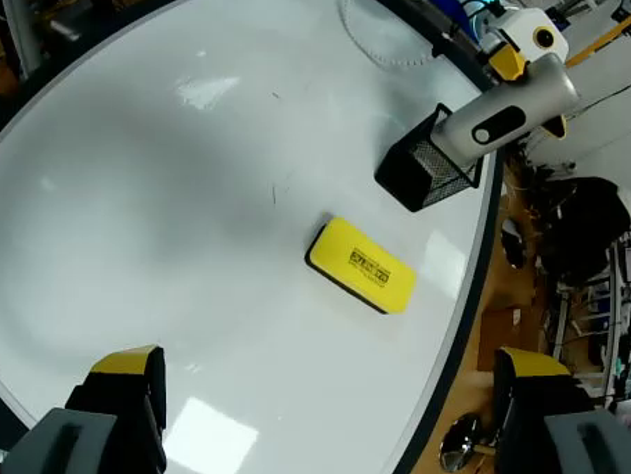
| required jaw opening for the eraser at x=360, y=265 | 55 mm. |
